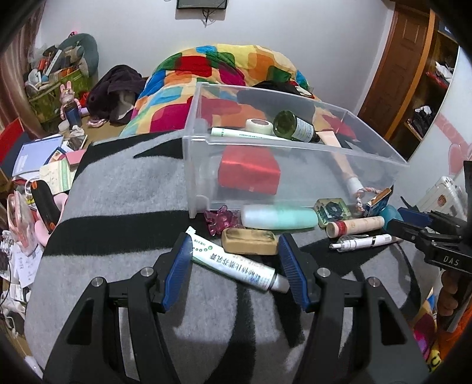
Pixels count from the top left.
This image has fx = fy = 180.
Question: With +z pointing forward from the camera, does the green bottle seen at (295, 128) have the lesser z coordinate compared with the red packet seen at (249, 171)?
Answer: no

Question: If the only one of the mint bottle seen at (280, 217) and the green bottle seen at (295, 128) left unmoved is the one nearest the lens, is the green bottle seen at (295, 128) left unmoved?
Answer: no

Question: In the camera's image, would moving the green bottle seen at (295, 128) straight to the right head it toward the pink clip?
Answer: no

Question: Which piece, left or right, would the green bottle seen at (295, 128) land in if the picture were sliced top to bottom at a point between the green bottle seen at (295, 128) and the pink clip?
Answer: right

